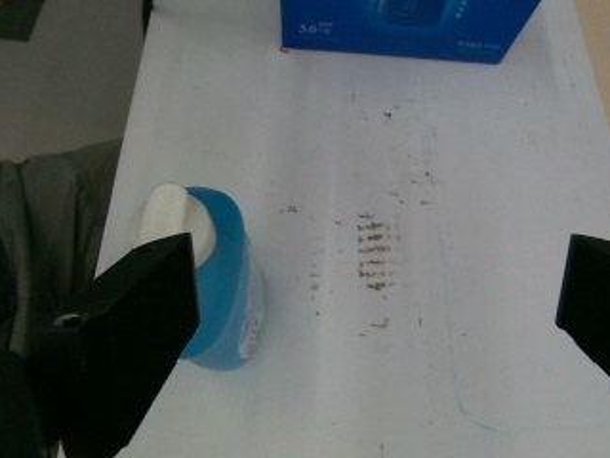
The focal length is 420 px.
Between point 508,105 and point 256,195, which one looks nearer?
point 256,195

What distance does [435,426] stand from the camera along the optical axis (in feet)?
1.044

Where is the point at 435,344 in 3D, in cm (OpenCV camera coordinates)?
(11.0, 9.7, 34.0)

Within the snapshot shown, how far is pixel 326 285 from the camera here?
0.359 m

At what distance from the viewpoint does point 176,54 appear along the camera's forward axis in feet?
1.464

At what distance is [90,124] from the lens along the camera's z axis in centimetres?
118.5

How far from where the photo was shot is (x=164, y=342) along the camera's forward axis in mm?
83

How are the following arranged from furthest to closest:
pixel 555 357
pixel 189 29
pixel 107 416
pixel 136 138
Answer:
pixel 189 29
pixel 136 138
pixel 555 357
pixel 107 416

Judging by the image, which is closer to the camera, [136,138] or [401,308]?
[401,308]

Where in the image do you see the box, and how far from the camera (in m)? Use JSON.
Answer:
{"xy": [406, 29], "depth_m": 0.413}

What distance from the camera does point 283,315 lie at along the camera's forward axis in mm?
349

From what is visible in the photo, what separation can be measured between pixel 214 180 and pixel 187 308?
12.32 inches

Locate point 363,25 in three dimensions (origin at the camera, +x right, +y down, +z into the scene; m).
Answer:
(0.059, -0.205, 0.412)

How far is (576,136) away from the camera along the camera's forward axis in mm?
415

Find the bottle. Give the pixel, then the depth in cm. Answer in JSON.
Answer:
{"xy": [216, 277], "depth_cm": 19.6}

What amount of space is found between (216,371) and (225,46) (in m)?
0.329

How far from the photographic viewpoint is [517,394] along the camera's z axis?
32.6 cm

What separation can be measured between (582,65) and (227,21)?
0.407 metres

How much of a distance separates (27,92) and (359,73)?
1162 millimetres
